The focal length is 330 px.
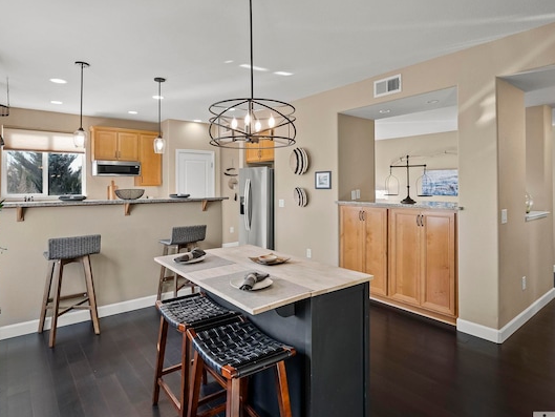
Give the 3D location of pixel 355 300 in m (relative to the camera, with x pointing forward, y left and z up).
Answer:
(1.75, -0.40, -0.48)

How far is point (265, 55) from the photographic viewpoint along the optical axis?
10.6 feet

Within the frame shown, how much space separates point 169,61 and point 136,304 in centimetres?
264

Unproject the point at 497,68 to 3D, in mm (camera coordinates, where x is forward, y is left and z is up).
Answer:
(2964, -1906, 1211)

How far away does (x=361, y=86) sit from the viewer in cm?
400

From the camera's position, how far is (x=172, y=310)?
1.98m

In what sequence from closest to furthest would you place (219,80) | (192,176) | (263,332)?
(263,332) → (219,80) → (192,176)

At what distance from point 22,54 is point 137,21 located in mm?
1496

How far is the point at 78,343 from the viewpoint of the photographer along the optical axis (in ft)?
9.24

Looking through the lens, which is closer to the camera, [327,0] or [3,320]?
[327,0]

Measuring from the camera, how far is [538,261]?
377 cm

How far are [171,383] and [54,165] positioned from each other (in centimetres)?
493

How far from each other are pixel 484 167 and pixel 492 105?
1.76 ft

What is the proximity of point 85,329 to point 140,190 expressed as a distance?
4.86ft

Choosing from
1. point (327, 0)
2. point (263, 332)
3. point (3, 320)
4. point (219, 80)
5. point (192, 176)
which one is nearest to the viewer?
point (263, 332)

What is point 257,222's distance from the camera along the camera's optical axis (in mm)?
5473

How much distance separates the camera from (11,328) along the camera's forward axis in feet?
9.53

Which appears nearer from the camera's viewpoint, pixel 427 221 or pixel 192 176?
pixel 427 221

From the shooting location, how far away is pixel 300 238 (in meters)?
4.84

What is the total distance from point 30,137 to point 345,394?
19.7 ft

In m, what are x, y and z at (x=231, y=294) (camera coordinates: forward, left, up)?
(1.54, 0.22, -0.40)

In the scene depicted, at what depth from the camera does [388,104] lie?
3.89 m
